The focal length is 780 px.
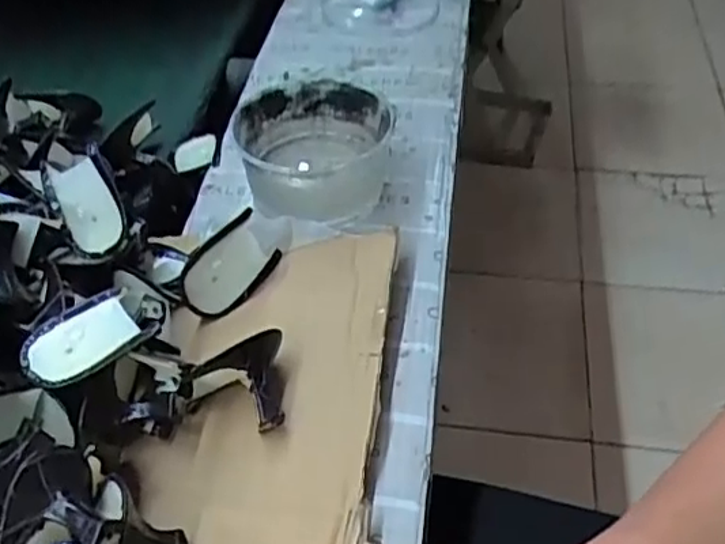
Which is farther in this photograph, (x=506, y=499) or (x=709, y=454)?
(x=506, y=499)

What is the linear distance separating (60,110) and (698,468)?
1.879 feet

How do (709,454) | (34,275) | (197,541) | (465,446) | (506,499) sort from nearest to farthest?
(709,454) → (197,541) → (34,275) → (506,499) → (465,446)

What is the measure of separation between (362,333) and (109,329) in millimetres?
149

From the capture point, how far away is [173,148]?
2.204ft

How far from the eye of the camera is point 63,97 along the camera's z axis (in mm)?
666

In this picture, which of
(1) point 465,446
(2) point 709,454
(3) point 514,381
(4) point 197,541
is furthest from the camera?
(3) point 514,381

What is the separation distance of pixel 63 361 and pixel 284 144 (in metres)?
0.27

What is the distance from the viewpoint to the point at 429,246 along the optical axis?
56.2 cm

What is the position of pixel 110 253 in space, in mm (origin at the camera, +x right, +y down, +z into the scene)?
(-158, -12, 483)

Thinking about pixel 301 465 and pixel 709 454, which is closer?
pixel 709 454

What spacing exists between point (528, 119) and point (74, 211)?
82.15 inches

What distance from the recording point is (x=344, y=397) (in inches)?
17.81

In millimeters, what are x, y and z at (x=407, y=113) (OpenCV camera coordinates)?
(39, -138, 681)

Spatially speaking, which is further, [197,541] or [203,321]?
[203,321]

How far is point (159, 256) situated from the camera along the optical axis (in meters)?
0.54

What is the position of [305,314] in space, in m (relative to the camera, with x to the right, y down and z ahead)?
(-0.037, 0.027, 0.496)

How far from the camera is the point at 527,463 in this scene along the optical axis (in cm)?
144.8

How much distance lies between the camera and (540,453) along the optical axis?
1.45 m

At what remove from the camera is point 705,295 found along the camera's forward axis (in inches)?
69.87

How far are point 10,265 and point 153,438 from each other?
128 mm

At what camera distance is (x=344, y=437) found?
43.3 centimetres

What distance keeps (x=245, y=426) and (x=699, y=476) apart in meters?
0.23
